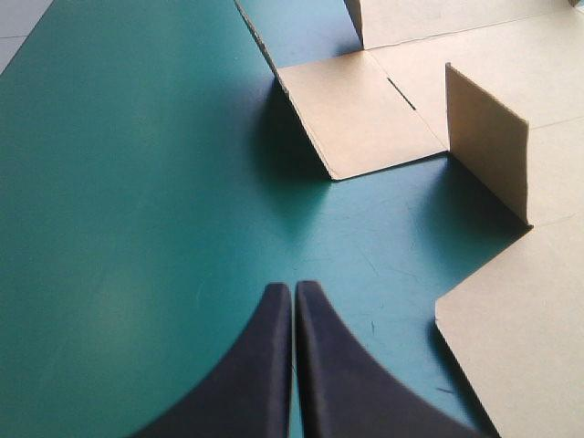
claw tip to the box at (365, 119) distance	33 cm
